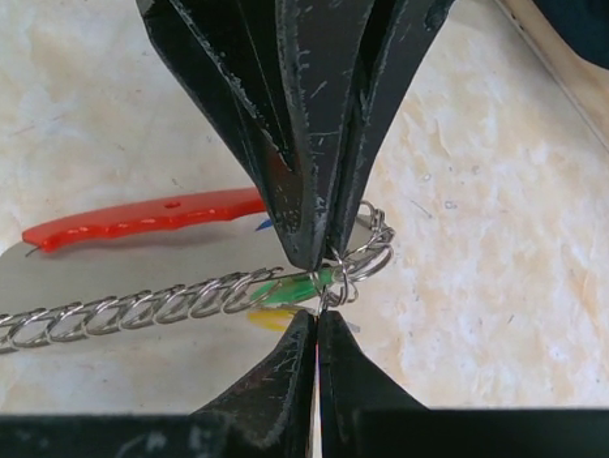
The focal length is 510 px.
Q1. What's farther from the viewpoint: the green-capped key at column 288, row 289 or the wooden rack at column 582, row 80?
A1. The wooden rack.

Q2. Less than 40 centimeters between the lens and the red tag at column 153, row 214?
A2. Yes.

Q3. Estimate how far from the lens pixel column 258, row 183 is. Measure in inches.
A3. 5.7 inches.

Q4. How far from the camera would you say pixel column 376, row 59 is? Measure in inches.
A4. 4.0 inches.

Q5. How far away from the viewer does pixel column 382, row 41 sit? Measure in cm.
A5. 9.8 centimeters.

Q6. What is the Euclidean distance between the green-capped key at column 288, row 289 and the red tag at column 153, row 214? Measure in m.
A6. 0.088 meters.

